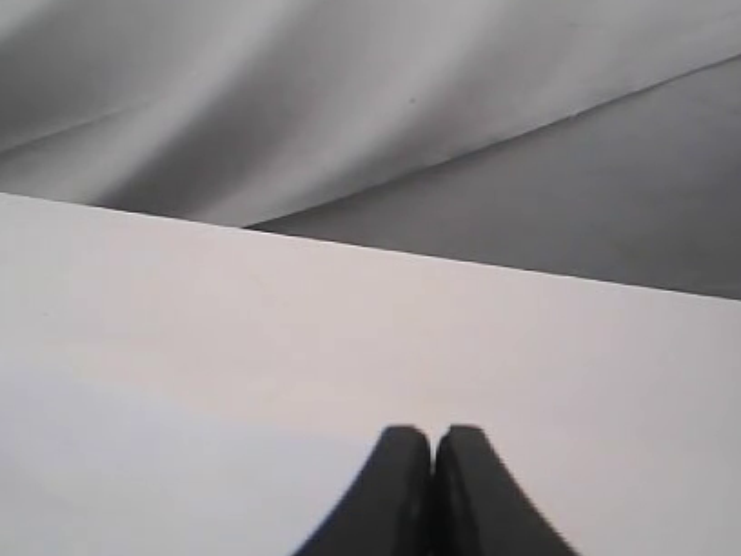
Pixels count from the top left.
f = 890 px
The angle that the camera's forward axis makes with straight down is 67 degrees.
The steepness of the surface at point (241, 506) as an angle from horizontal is 1 degree.
